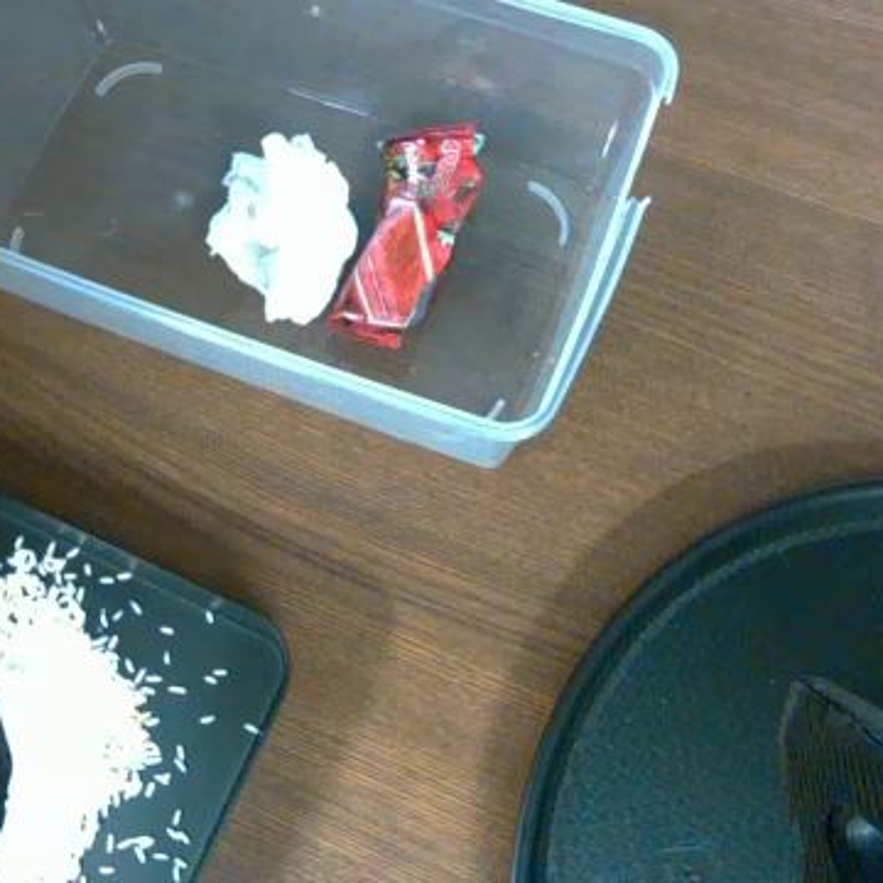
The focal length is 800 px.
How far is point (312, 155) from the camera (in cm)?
36.8
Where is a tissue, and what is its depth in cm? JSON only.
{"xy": [285, 231], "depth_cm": 37.3}
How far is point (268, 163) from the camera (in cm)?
37.0
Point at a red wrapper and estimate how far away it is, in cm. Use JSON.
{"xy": [432, 158], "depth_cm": 39.3}
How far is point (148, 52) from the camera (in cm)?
44.9
